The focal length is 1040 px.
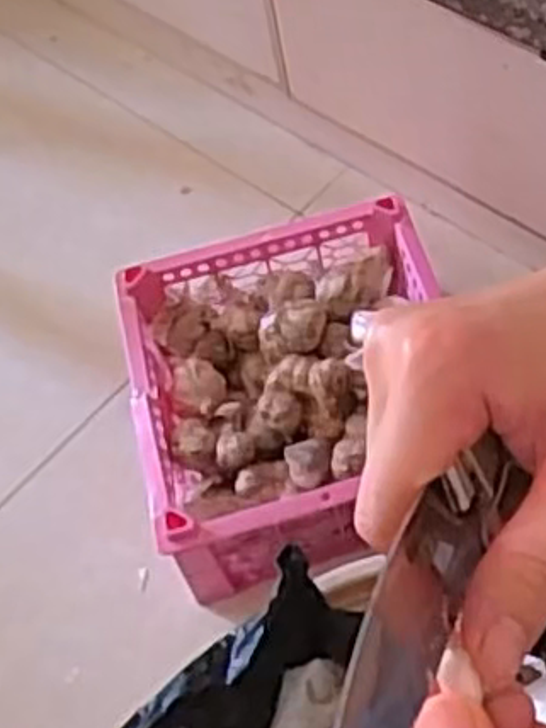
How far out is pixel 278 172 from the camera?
961mm

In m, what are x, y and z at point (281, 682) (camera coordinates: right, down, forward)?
(0.006, 0.141, 0.501)

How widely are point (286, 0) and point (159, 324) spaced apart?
0.268m

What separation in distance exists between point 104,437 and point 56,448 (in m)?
0.037

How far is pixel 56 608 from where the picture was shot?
0.781m

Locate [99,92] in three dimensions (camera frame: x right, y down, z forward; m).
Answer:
(-0.178, -0.278, 1.060)

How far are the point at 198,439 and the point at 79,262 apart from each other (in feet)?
0.906

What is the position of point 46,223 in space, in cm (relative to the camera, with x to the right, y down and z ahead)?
(-20.5, -13.0, 96.5)

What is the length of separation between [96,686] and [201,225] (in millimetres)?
385

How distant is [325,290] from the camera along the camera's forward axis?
29.84 inches

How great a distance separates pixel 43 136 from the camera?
1.039 m

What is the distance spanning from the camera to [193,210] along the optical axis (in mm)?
947

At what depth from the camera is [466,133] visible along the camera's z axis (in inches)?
29.56

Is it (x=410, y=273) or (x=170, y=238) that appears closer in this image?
(x=410, y=273)

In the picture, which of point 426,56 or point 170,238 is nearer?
point 426,56

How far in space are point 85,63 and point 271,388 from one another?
1.739ft

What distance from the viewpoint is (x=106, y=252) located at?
3.051ft

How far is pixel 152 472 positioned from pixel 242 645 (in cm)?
24.5

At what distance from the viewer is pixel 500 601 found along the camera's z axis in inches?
9.08

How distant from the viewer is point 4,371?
2.896 ft
